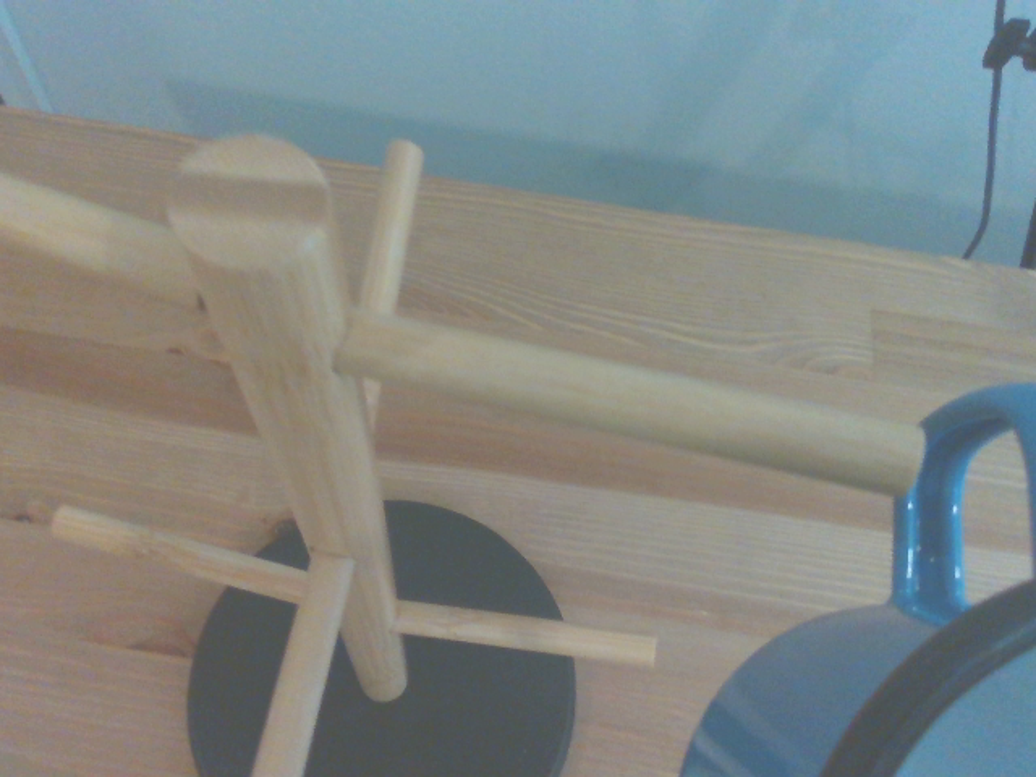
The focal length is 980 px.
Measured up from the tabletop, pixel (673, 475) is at 0.000 m.
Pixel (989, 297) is 0.000 m above the tabletop.
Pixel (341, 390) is 0.284 m above the tabletop.
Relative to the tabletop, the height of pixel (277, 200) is 0.325 m.
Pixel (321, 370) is 0.294 m above the tabletop.
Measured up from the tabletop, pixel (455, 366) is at 0.300 m.
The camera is 0.423 m above the tabletop.
